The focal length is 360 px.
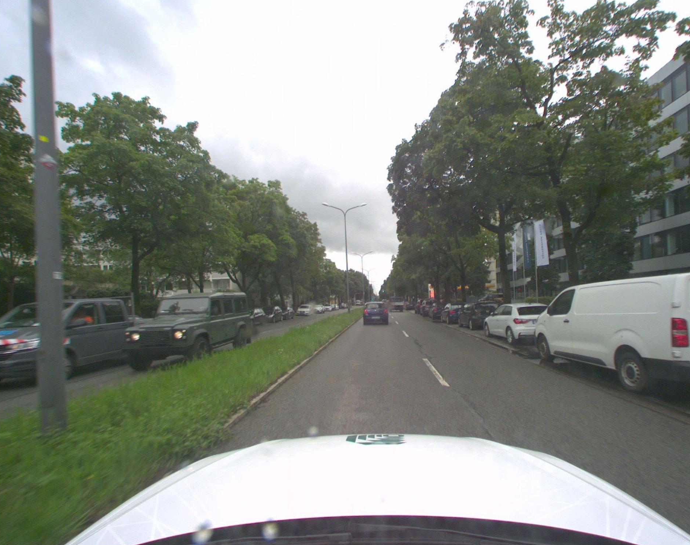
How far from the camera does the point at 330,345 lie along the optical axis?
12.4m

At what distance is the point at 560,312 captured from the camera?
7739mm

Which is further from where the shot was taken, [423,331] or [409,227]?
[409,227]

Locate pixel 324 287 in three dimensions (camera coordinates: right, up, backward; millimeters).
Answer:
(-4091, -3199, -74641)

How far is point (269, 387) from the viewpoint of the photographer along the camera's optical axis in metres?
6.03

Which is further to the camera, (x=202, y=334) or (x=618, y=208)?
(x=618, y=208)

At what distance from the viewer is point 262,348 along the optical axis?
9202mm

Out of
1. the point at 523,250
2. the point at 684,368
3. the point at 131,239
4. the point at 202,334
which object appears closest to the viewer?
the point at 684,368

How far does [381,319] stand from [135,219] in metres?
13.9

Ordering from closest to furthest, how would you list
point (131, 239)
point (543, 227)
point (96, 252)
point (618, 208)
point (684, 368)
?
point (684, 368) → point (618, 208) → point (131, 239) → point (96, 252) → point (543, 227)

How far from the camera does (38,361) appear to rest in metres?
8.45

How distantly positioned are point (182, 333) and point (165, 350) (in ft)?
2.84

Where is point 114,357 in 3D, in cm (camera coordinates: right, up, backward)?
(-632, -235, -1011)

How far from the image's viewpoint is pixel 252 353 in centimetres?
823

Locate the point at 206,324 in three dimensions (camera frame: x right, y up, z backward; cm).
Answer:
(-374, -143, -989)

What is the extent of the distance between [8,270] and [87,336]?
52.7 feet

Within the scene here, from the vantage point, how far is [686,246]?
1287 inches

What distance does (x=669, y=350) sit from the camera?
4734mm

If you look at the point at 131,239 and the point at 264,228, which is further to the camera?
the point at 264,228

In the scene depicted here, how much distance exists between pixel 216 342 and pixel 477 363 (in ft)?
23.4

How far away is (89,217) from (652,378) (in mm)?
21150

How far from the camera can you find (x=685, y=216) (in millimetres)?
27242

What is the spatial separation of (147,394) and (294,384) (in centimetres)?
296
